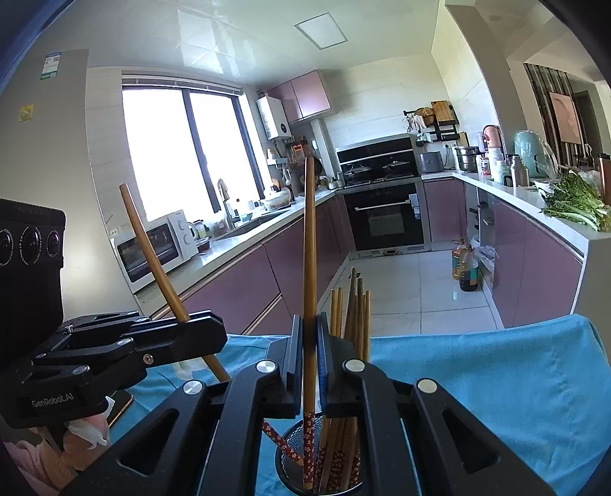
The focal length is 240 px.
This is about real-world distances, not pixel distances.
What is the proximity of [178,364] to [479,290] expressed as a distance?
186.0 centimetres

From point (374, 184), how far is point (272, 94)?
172.0 cm

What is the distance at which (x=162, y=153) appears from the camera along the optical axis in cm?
133.8

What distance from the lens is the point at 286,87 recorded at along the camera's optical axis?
2228mm

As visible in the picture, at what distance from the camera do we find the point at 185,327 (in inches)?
3.74

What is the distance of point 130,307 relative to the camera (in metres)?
0.50

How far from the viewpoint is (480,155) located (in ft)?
4.26

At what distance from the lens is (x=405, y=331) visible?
1351mm

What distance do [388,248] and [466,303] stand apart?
45.69 inches

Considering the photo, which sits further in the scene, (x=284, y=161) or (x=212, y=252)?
(x=284, y=161)

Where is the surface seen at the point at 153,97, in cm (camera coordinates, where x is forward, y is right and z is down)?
(117.6, -119.9, -129.5)

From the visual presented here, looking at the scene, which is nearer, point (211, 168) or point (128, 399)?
point (128, 399)

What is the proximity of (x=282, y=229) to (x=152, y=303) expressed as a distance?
93.0 centimetres

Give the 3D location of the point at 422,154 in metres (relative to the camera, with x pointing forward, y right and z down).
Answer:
(1.950, 1.146, -1.089)

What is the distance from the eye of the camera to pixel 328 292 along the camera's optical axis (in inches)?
80.40

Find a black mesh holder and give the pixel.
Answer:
(294, 446)

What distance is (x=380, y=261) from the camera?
2.36 metres

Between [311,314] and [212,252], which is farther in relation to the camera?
[212,252]
